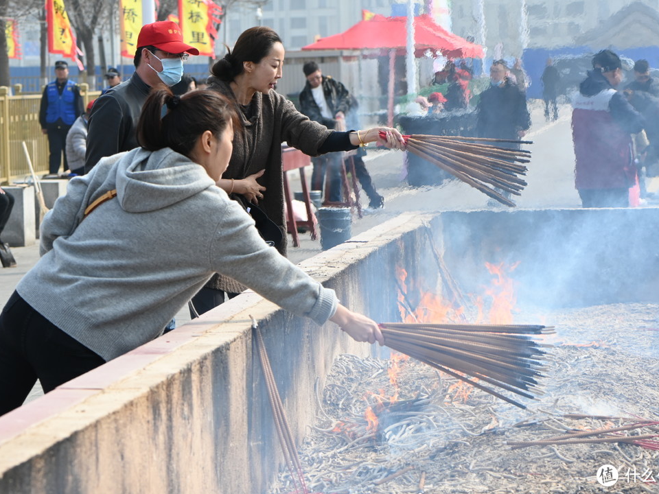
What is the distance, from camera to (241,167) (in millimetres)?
3998

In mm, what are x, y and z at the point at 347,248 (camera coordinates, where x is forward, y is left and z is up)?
(5319, -106, -10)

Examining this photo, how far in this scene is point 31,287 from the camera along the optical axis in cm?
266

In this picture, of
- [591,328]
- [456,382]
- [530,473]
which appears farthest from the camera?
[591,328]

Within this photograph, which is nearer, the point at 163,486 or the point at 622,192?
the point at 163,486

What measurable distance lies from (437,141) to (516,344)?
1404mm

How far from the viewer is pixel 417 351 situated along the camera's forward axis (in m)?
3.25

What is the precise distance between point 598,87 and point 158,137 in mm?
5879

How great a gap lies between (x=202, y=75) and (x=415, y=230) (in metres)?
25.9

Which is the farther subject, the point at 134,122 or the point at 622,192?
the point at 622,192

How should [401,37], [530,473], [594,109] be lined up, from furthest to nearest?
[401,37]
[594,109]
[530,473]

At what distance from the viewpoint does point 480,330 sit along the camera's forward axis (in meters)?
3.37

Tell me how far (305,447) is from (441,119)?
7818 millimetres

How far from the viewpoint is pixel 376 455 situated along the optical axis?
3695 millimetres

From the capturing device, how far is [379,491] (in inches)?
132

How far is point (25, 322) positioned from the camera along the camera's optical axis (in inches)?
105

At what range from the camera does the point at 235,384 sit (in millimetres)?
3185

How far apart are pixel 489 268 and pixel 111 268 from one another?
491cm

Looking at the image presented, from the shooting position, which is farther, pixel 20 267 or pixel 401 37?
pixel 401 37

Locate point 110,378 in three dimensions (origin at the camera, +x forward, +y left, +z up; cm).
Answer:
(256, 61, -37)

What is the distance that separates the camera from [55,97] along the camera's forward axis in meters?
14.5

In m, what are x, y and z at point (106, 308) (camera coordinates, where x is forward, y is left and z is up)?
(2.62, 0.64, -0.18)

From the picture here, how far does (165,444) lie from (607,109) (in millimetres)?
6030
